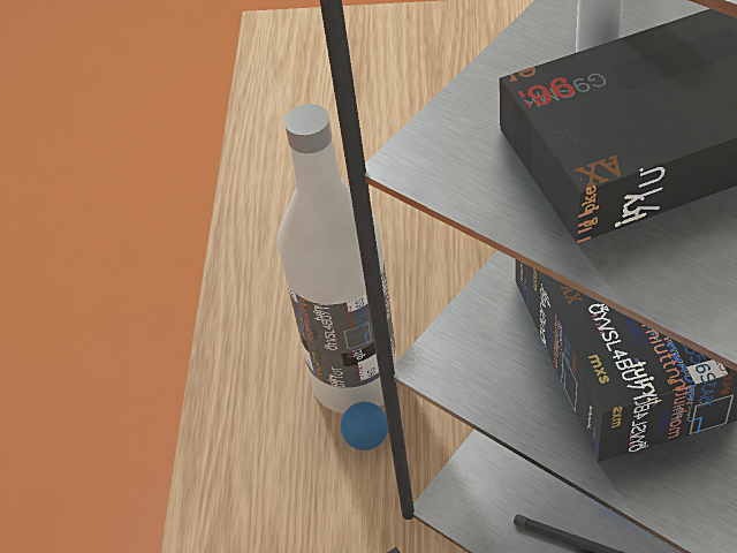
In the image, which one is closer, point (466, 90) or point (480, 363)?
point (466, 90)

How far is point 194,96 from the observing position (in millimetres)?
2533

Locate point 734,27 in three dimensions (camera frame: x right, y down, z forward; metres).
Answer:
(0.194, -0.132, 0.616)

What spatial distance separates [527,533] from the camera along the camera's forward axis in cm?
89.5

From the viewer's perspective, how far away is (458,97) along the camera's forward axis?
658 millimetres

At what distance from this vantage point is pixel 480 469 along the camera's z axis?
3.067 feet

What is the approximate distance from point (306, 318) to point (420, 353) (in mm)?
144

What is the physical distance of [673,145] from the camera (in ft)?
1.853

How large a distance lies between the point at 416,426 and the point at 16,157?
67.63 inches

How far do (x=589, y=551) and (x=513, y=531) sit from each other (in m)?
0.059

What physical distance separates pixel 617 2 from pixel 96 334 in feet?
5.420

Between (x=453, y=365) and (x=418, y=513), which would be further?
(x=418, y=513)

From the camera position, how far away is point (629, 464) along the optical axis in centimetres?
71.2

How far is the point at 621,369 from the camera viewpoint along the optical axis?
689 millimetres

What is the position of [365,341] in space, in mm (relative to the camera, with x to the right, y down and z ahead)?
(-2, 51, 915)

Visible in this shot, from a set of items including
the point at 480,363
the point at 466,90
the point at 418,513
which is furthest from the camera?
the point at 418,513

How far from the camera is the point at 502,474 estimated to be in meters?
0.930
